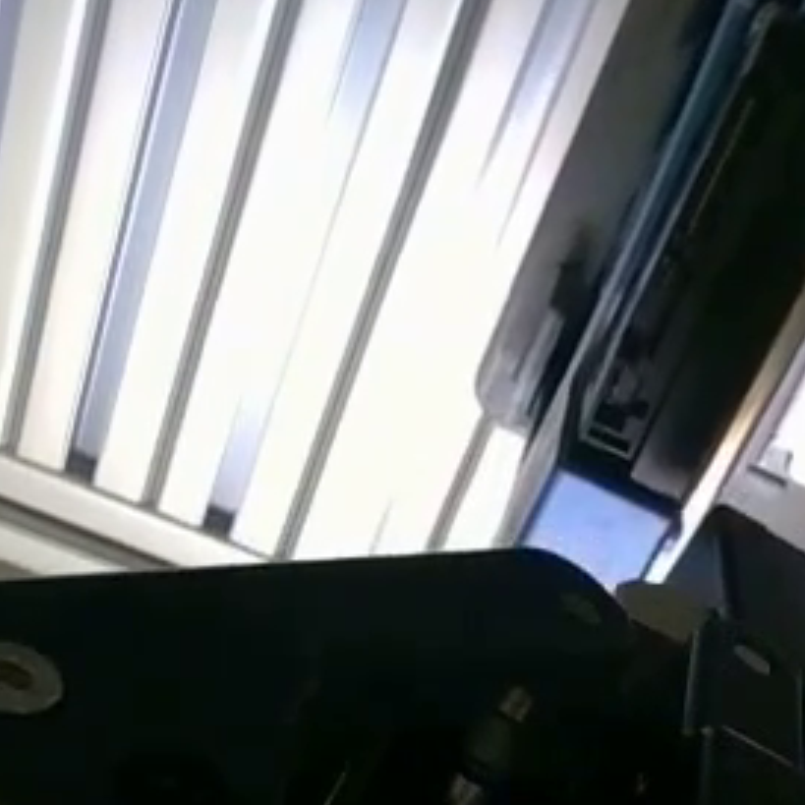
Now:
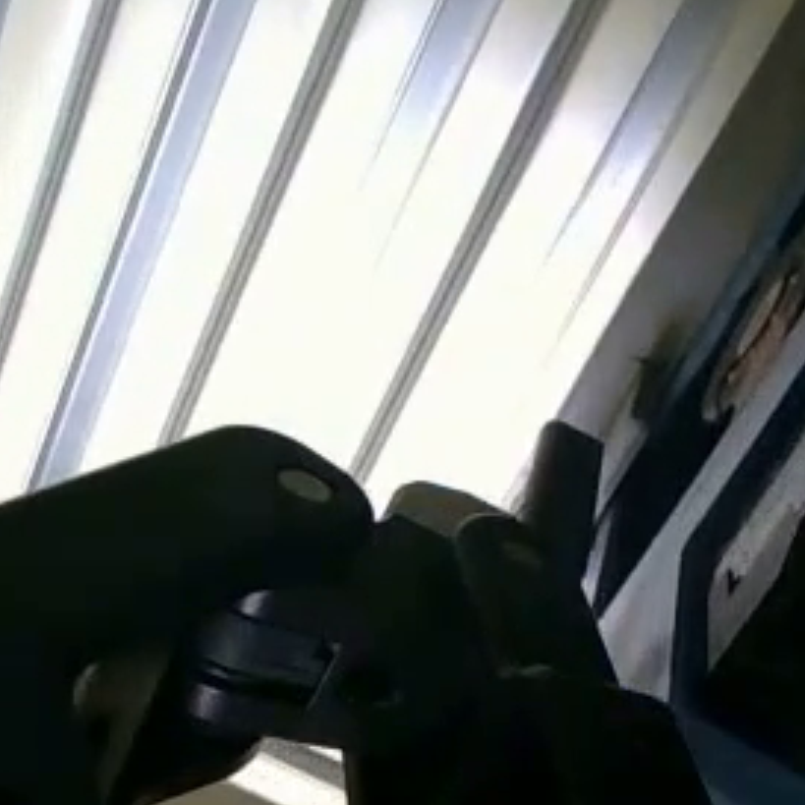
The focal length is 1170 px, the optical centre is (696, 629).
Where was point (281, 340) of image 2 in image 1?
[268, 280]
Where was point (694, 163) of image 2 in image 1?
[584, 98]
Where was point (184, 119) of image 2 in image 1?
[169, 105]
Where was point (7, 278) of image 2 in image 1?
[40, 252]
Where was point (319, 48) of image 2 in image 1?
[271, 36]
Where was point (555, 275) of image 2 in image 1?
[483, 203]
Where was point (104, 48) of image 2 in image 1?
[99, 54]
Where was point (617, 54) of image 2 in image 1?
[511, 15]
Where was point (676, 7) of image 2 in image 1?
out of view
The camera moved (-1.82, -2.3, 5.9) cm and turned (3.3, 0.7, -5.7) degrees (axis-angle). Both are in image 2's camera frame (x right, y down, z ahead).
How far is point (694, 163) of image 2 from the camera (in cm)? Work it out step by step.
In image 1: (584, 98)
Lens distortion: small
Without the rotation = (584, 98) rotated by (-3.3, -0.7, 5.7) degrees = (621, 168)
Parallax in x = 621 - 694 = -73 px
Pixels from centre = 621 - 696 = -75 px
Depth = (focal length · move right - pixels from centre · move ahead) / parallax = (1170 · (-1.82) - (-75) · 5.9) / (-73) = (-2129.4 - (-442.5)) / (-73) = -1686.9 / (-73) = 23.1 cm
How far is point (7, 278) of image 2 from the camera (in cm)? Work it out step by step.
In image 1: (40, 252)
Lens distortion: too large to triangulate
Depth by eye ≈ 24.5 cm
